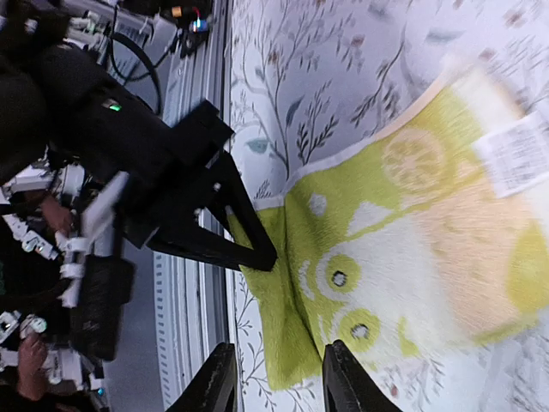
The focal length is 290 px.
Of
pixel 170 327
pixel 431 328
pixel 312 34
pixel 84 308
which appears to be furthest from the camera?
pixel 170 327

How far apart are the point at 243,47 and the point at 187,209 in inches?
9.67

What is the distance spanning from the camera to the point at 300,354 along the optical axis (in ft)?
0.604

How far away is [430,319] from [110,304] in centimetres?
16.7

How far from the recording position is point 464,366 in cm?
11.8

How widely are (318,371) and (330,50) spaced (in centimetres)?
24.8

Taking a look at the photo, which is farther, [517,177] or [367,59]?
[367,59]

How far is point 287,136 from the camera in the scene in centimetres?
23.7

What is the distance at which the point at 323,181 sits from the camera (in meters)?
0.202

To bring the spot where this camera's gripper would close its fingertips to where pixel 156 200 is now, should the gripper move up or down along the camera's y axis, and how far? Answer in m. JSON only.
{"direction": "up", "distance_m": 0.054}

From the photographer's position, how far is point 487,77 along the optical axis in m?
0.130

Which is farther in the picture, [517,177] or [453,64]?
[453,64]

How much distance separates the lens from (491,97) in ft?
0.421

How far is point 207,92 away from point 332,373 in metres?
0.353

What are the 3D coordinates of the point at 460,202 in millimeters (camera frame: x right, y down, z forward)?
(100, -1, 138)

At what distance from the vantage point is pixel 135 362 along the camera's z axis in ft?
1.338

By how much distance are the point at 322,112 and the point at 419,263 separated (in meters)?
0.130

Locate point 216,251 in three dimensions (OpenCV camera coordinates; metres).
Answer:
(-0.034, 0.027, 0.166)

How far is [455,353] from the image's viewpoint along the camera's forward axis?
0.124m

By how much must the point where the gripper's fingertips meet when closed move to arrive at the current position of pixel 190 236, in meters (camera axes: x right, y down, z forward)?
(-0.048, -0.035, 0.061)

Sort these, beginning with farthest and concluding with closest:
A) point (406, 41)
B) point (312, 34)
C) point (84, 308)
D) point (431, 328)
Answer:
point (312, 34) → point (406, 41) → point (431, 328) → point (84, 308)

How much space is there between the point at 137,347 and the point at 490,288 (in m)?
0.479

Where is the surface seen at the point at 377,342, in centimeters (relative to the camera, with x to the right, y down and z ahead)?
(6.2, 8.4, 15.7)

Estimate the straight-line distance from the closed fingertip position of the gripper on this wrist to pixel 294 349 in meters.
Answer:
0.105

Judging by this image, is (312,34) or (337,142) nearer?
(337,142)

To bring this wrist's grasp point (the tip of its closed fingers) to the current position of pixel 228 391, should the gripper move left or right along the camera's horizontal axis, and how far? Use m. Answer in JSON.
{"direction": "left", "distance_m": 0.017}

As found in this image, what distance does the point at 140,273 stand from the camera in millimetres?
414
